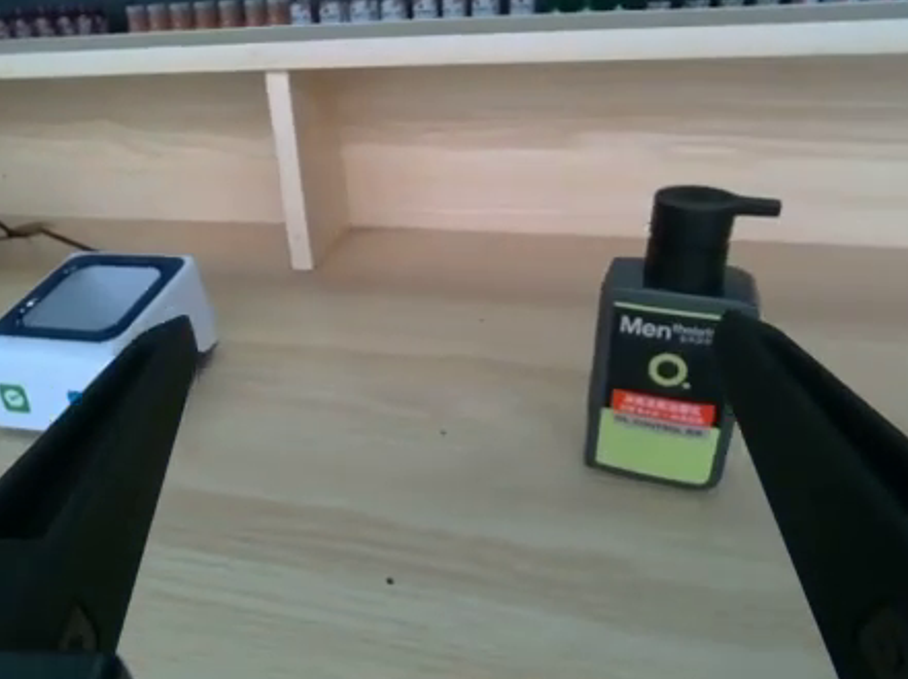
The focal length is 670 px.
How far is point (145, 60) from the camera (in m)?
0.503
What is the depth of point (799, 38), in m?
0.394
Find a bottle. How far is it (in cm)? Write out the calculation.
Location: (655, 416)
Opposite edges: (643, 479), (703, 189)
Apparent size = √((703 − 643)² + (479 − 189)²) = 296 px
Actual size ≈ 13.7 cm
Depth = focal length × actual size ÷ apparent size = 670 × 13.7 ÷ 296 = 31.0 cm
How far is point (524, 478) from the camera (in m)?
0.332
